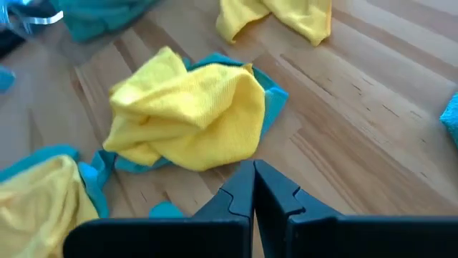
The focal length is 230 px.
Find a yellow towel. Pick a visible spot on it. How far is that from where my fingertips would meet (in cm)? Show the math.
Where the fingertips would meet: pixel (256, 168), depth ~ 10.9 cm
Yellow towel: pixel (188, 118), depth ~ 23.4 cm
Ahead = object depth - fingertip depth = 23.4 - 10.9 = 12.5 cm
Right of the fingertips ~ -5.6 cm
Down from the fingertips ~ -2.9 cm
Total distance = sqrt(ahead**2 + right**2 + down**2) = sqrt(12.5**2 + (-5.6)**2 + (-2.9)**2) = 14.0 cm
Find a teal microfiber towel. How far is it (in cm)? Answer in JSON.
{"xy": [275, 94], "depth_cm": 25.6}
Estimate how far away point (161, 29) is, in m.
0.409
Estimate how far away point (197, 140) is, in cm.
24.9
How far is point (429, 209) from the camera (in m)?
0.197
